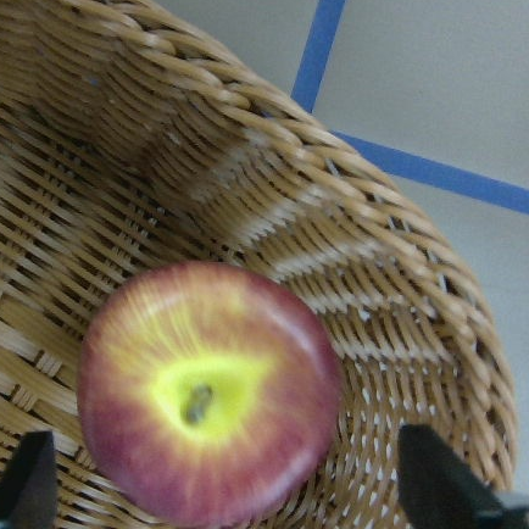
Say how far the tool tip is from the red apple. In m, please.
0.017 m
